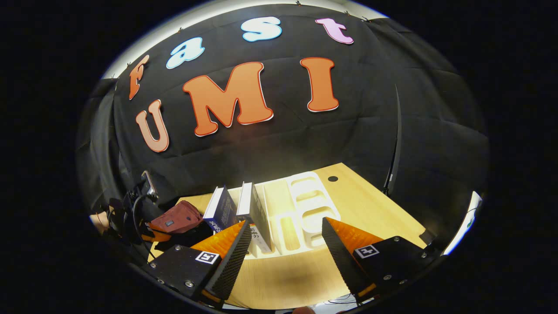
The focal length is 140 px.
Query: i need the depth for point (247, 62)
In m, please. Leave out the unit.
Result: 0.438
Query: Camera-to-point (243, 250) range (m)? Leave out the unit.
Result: 0.104
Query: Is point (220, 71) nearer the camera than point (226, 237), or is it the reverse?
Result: point (226, 237)
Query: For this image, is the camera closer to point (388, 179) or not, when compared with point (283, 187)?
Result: No
